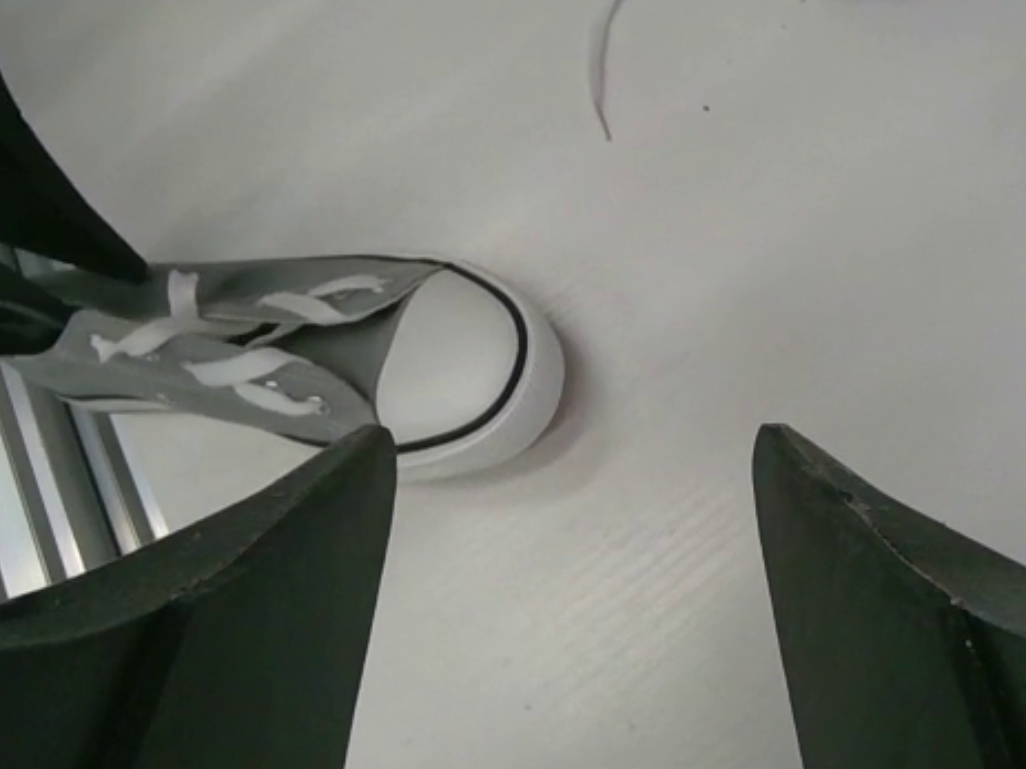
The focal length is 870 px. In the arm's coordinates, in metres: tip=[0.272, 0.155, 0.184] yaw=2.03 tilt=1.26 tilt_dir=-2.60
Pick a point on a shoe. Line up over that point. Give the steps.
Shoe: pixel (306, 349)
Where the gripper would land: (697, 565)
Gap right in the image: about -0.136 m
Gap up in the image: about 0.076 m
Image right, in the arm's axes = (cos(yaw), sin(yaw)) = (cos(2.03), sin(2.03)) = (-0.443, 0.896)
Image up, in the arm's axes = (-sin(yaw), cos(yaw)) = (-0.896, -0.443)
Move = gap right * image right + gap up * image up = -0.136 * (-0.443, 0.896) + 0.076 * (-0.896, -0.443) = (-0.008, -0.156) m
Goal = tip + move = (0.272, 0.155) + (-0.008, -0.156) = (0.264, -0.001) m
Distance to move = sqrt((-0.008)^2 + (-0.156)^2) = 0.156 m
Lined up before moving (within 0.02 m)? 0.156 >= 0.02, so no
